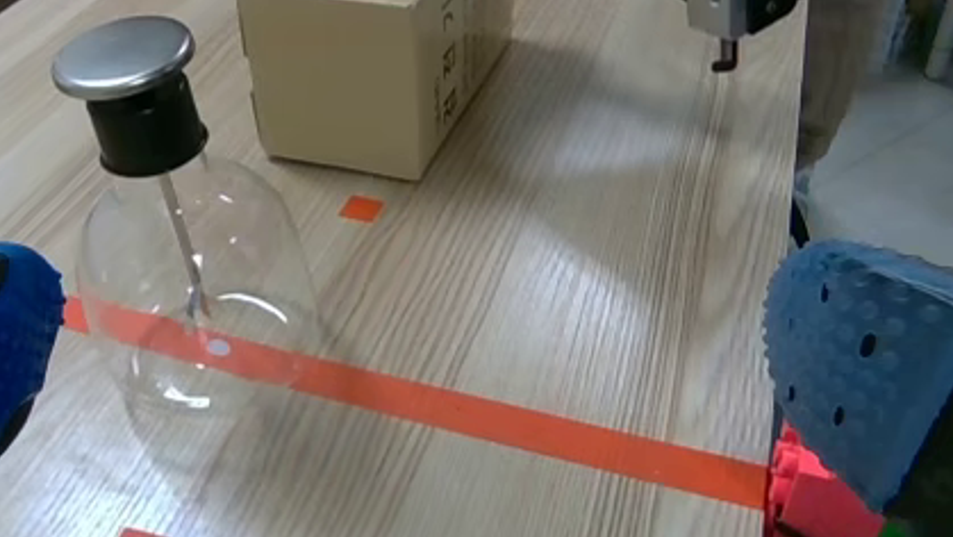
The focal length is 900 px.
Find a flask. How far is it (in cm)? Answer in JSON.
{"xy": [196, 296], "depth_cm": 34.2}
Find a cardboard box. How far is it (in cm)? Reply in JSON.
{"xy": [374, 35], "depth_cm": 44.0}
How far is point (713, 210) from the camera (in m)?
0.444
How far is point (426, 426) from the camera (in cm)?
36.0
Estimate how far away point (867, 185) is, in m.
1.585
